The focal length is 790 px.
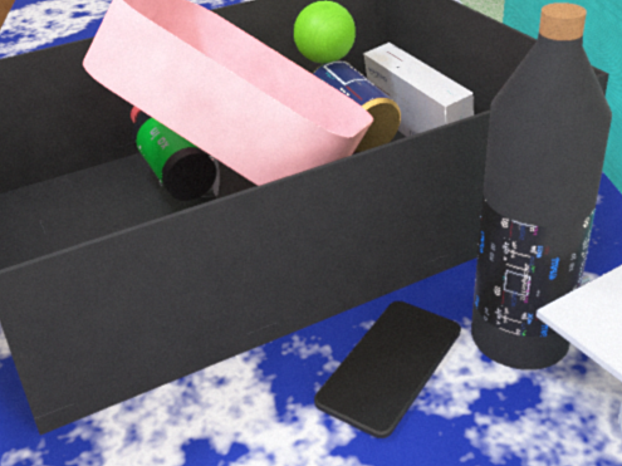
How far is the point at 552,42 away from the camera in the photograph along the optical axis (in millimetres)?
552

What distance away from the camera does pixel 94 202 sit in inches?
36.90

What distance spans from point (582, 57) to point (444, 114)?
0.357 m

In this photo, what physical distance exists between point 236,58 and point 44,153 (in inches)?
10.81

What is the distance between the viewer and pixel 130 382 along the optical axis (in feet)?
2.248

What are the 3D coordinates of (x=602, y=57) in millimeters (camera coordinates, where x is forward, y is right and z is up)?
(1359, 502, 303)

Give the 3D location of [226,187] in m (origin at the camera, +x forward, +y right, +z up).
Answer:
(0.951, -0.101, 0.055)

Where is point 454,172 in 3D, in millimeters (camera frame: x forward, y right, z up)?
(745, 134, 57)

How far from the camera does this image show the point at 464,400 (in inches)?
26.74

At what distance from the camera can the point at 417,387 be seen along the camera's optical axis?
68.2cm

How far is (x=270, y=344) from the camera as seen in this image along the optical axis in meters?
0.741

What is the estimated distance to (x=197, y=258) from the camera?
650 millimetres

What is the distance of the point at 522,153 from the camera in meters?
0.581

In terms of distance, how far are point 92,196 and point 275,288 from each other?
34.5 centimetres

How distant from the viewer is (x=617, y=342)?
578 mm

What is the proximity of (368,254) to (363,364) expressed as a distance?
0.344 ft
